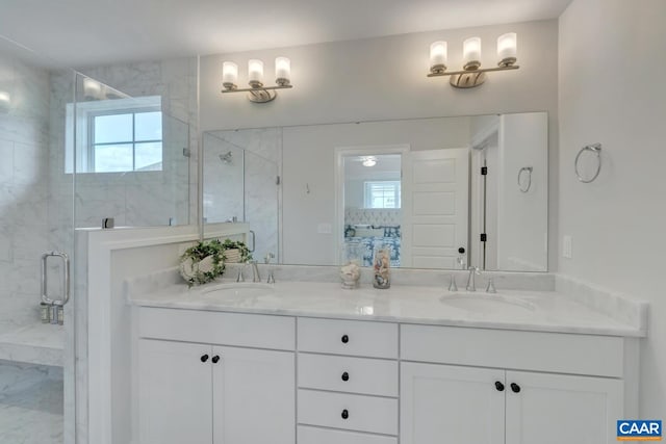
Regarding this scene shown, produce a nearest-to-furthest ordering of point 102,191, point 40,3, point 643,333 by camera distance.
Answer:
point 643,333
point 40,3
point 102,191

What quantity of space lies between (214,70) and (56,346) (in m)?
2.04

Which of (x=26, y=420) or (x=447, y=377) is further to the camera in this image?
(x=26, y=420)

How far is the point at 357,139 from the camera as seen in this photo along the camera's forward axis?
6.72ft

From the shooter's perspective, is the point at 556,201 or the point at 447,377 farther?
the point at 556,201

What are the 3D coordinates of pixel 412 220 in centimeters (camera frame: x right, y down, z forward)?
(48, -1, 195)

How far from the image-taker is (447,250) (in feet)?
6.34

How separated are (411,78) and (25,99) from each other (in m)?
2.57

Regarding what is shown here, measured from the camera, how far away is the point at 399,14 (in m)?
1.79

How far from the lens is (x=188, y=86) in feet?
7.56

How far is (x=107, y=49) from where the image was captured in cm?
218

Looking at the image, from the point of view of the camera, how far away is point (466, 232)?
1.92 metres

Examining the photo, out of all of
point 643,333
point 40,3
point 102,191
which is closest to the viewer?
point 643,333

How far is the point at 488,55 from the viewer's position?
188 cm

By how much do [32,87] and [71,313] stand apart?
1687mm

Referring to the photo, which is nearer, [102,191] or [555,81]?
[555,81]

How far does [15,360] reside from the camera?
2008mm

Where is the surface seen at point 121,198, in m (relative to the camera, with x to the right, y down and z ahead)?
(-1.43, -0.16, 2.18)

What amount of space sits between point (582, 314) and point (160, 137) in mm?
2619

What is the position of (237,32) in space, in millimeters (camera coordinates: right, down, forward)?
(-586, -1165, 1988)

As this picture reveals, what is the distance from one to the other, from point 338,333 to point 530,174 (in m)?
1.41

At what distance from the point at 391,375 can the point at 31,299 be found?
8.14 ft

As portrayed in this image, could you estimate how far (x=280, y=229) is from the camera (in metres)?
2.16
